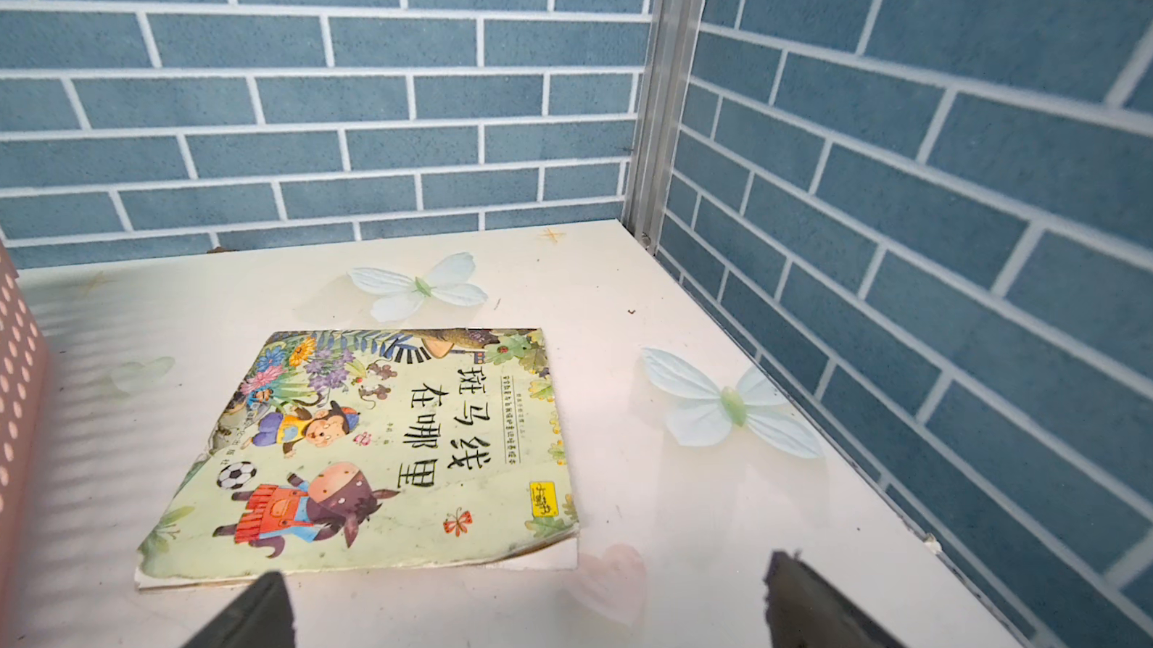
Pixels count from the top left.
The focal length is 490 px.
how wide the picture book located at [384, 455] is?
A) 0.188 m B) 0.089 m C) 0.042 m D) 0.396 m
A)
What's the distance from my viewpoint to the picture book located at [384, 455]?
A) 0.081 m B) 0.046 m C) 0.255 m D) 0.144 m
C)
